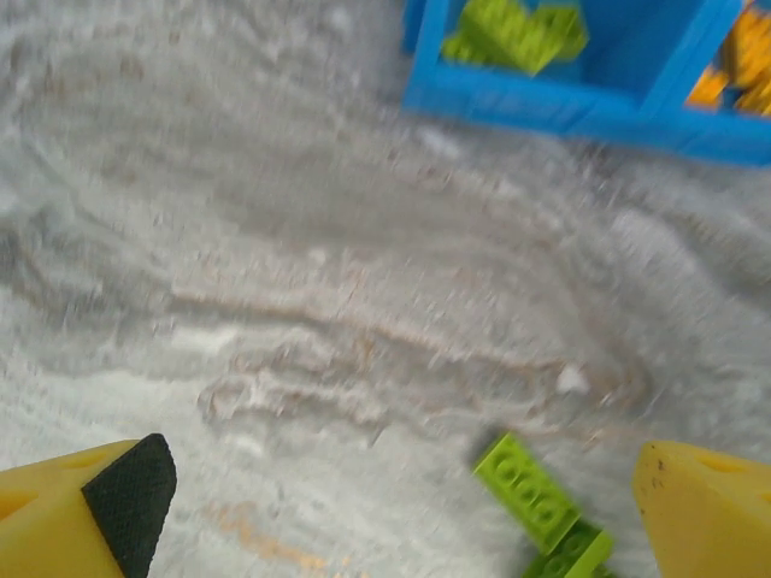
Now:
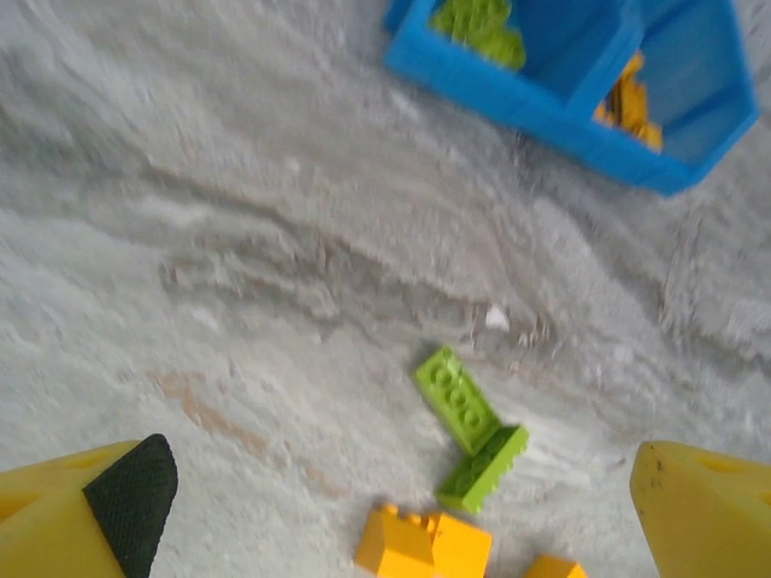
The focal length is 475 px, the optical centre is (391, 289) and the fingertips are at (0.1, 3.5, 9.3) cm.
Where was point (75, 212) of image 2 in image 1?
[115, 362]
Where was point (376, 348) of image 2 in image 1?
[429, 443]
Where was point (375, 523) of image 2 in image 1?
out of view
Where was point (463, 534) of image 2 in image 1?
out of view
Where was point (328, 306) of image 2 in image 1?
[372, 407]
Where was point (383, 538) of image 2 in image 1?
out of view
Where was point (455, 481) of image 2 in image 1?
out of view
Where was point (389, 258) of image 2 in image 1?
[436, 336]
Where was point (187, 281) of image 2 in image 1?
[226, 409]
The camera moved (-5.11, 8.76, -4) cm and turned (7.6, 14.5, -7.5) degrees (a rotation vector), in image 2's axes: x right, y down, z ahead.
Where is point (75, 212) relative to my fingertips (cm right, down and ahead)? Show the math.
Same point in image 1: (115, 362)
Lens distortion: small
Corrected for the turn = (115, 362) rotated by (-7.6, -14.5, 7.5) degrees = (-105, 397)
Disparity in y = 397 - 212 = 185 px
Pixels from centre = 397 - 289 = 108 px
Depth = (focal length * move down - pixels from centre * move ahead) / disparity = (475 * 8.76 - 108 * (-4)) / 185 = (4161 - (-432)) / 185 = 4593 / 185 = 24.8 cm
Right of the camera: about -16.8 cm
Down from the camera: about -4.1 cm
From the fingertips = (right, down, depth) - fingertips = (-16.8, -4.1, 24.8) - (0.1, 3.5, 9.3) = (-16.9, -7.6, 15.5) cm
Between the fingers? no
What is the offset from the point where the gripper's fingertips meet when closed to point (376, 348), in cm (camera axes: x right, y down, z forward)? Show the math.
Same point in image 1: (429, 443)
Lens distortion: small
Corrected for the turn = (429, 443) rotated by (-7.6, -14.5, 7.5) degrees = (280, 516)
Disparity in y = 516 - 348 = 168 px
Pixels from centre = 516 - 289 = 227 px
Depth = (focal length * move down - pixels from centre * move ahead) / disparity = (475 * 8.76 - 227 * (-4)) / 168 = (4161 - (-908)) / 168 = 5069 / 168 = 30.2 cm
Right of the camera = (x - centre x) * depth / focal length = (376 - 391) * 30.2 / 475 = -1.0 cm
Down from the camera = (y - centre y) * depth / focal length = (348 - 289) * 30.2 / 475 = 3.8 cm
From the fingertips = (right, down, depth) - fingertips = (-1.0, 3.8, 30.2) - (0.1, 3.5, 9.3) = (-1.1, 0.3, 20.9) cm
Between the fingers? no
